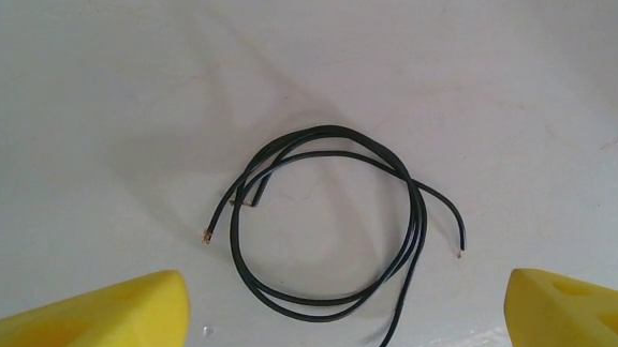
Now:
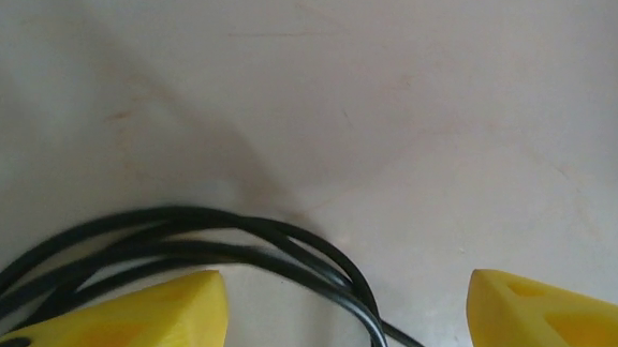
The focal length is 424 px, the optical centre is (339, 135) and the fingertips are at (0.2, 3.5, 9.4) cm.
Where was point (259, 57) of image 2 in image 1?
[333, 71]
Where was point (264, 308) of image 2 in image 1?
[356, 178]
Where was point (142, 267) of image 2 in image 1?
[302, 154]
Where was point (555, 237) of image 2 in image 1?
[537, 149]
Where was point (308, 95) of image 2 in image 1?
[356, 83]
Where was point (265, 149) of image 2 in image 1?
[343, 106]
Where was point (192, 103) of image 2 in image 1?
[311, 92]
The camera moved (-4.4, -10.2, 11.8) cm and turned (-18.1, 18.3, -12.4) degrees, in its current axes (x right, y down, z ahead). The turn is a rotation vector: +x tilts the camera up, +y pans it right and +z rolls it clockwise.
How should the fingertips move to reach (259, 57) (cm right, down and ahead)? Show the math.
In image 1: (333, 71)
Lens distortion: small
With the camera's turn undone = (333, 71) rotated by (18.1, -18.3, 12.4) degrees = (217, -102)
Shift in y = -102 − 57 = -159 px
Pixels from centre = -102 − 135 = -237 px
Depth = (focal length × move down − pixels from centre × move ahead) ÷ shift = (424 × (-10.2) − (-237) × 11.8) ÷ (-159) = (-4324.8 − (-2796.6)) ÷ (-159) = -1528.2 ÷ (-159) = 9.6 cm
Right of the camera = (x − centre x) × depth ÷ focal length = (259 − 339) × 9.6 ÷ 424 = -1.8 cm
Down from the camera = (y − centre y) × depth ÷ focal length = (57 − 135) × 9.6 ÷ 424 = -1.8 cm
From the fingertips = (right, down, depth) − fingertips = (-1.8, -1.8, 9.6) − (0.2, 3.5, 9.4) = (-2.0, -5.3, 0.2) cm
If I closed now, would that point be between the fingertips? no
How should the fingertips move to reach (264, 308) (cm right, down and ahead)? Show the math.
In image 1: (356, 178)
Lens distortion: small
With the camera's turn undone = (356, 178) rotated by (18.1, -18.3, 12.4) degrees = (221, 29)
Shift in y = 29 − 308 = -279 px
Pixels from centre = 29 − 135 = -106 px
Depth = (focal length × move down − pixels from centre × move ahead) ÷ shift = (424 × (-10.2) − (-106) × 11.8) ÷ (-279) = (-4324.8 − (-1250.8)) ÷ (-279) = -3074 ÷ (-279) = 11.0 cm
Right of the camera = (x − centre x) × depth ÷ focal length = (264 − 339) × 11.0 ÷ 424 = -1.9 cm
Down from the camera = (y − centre y) × depth ÷ focal length = (308 − 135) × 11.0 ÷ 424 = 4.5 cm
From the fingertips = (right, down, depth) − fingertips = (-1.9, 4.5, 11.0) − (0.2, 3.5, 9.4) = (-2.1, 1.0, 1.6) cm
If I closed now, would that point be between the fingertips? maybe
